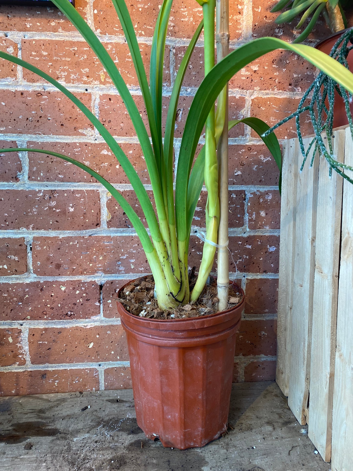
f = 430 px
Q: How long would the red brick @ (81, 62) be if I held it up to a ruler (cm)? Just the number.
A: 21.9
Q: Width of the terracotta plastic pot @ (182, 375) please. Use cm. Just the number.
A: 16.6
Q: Please, the length of the pot rim @ (185, 318) (cm)? Just the number.
A: 14.8
